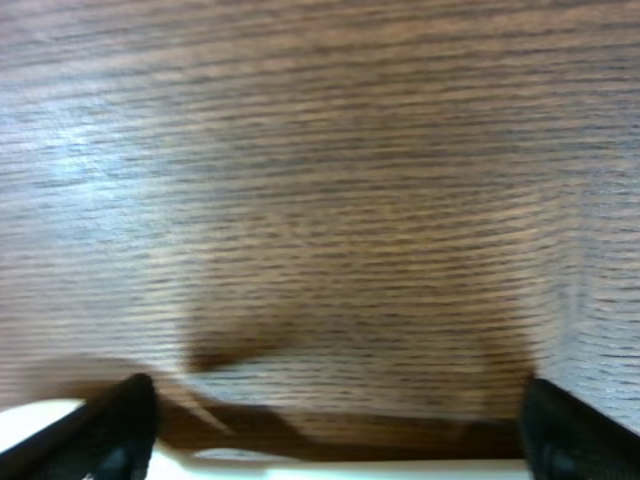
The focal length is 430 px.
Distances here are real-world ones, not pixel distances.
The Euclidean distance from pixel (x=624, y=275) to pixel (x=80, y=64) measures 119 mm.
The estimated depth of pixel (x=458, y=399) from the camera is 97 mm.
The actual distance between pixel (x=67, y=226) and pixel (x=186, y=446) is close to 61 mm.
